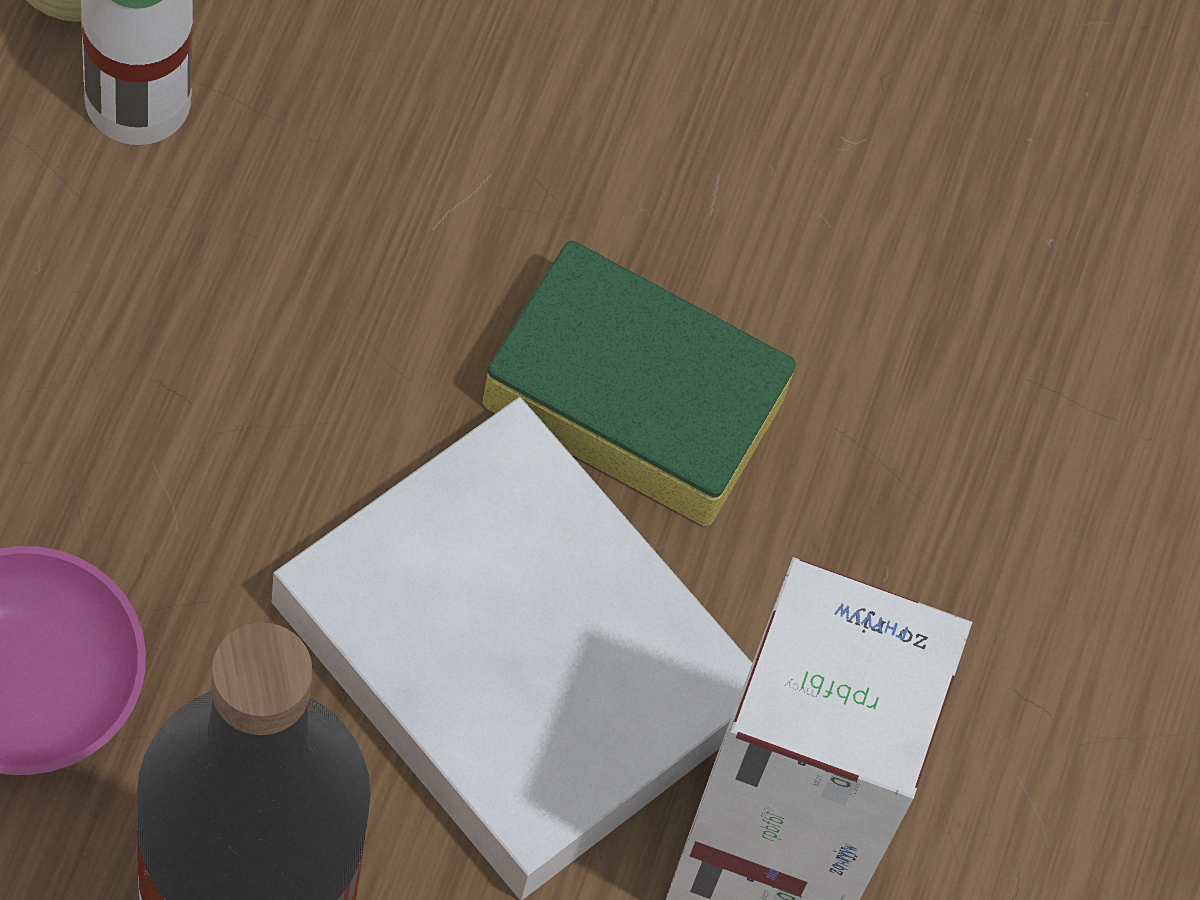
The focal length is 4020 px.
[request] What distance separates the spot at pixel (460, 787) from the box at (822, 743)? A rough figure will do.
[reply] I get 0.2 m.
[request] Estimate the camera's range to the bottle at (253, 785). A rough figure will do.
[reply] Roughly 1.3 m.
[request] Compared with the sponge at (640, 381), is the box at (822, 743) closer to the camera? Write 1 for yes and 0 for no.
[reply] 1
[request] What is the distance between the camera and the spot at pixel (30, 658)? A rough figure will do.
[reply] It's about 1.5 m away.
